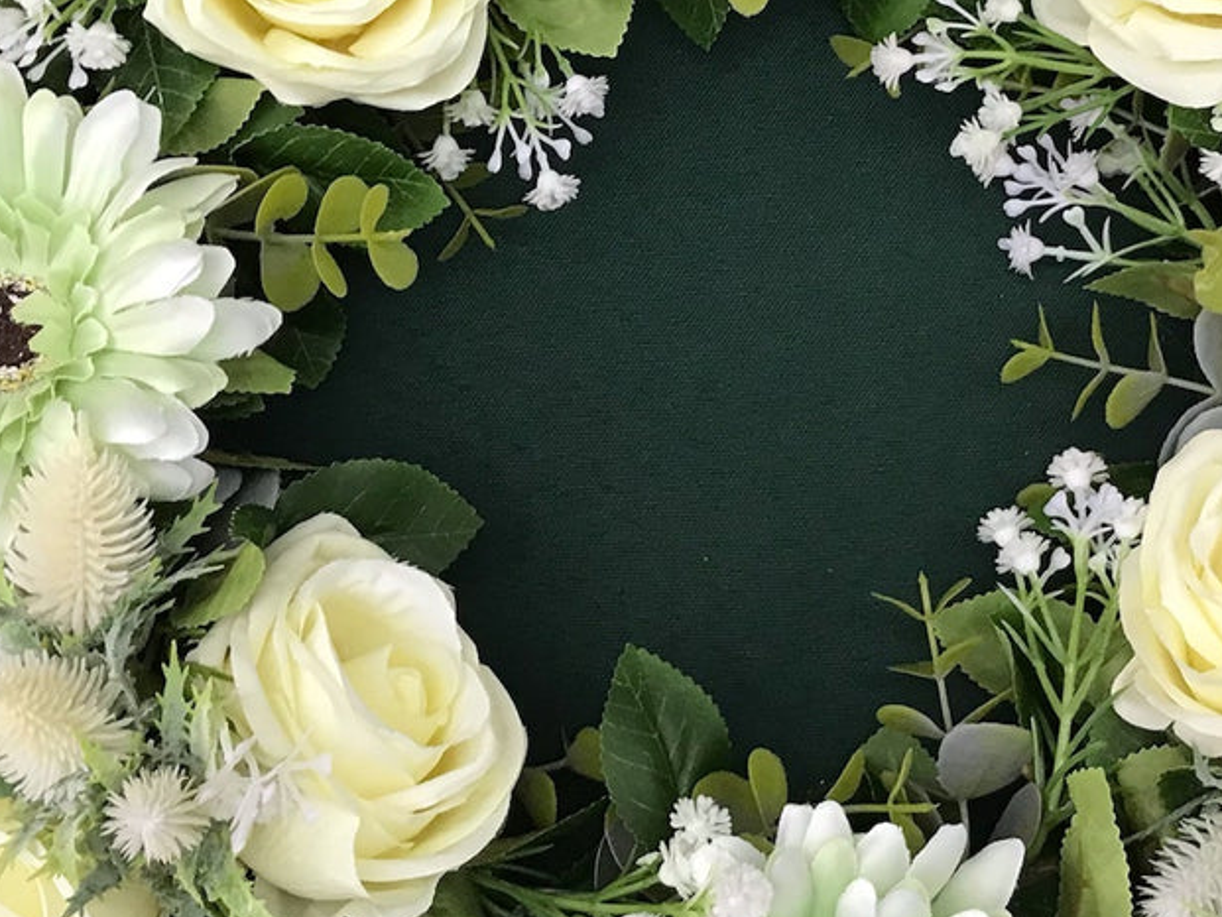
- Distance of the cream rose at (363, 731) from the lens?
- 16.6 inches.
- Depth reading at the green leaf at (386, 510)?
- 18.8 inches.
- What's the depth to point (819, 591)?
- 19.9 inches.
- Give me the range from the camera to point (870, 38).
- 19.7 inches.
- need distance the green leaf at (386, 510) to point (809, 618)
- 3.8 inches.
